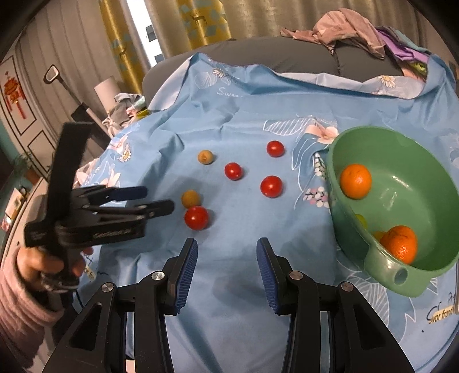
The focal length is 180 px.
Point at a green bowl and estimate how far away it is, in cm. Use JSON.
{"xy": [329, 172], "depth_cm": 14.2}
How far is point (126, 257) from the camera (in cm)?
18.3
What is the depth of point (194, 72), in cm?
49.3
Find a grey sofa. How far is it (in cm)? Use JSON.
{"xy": [258, 54], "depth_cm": 43.3}
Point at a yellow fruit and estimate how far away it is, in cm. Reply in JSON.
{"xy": [190, 198], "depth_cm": 24.1}
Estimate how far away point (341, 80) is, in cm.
36.5
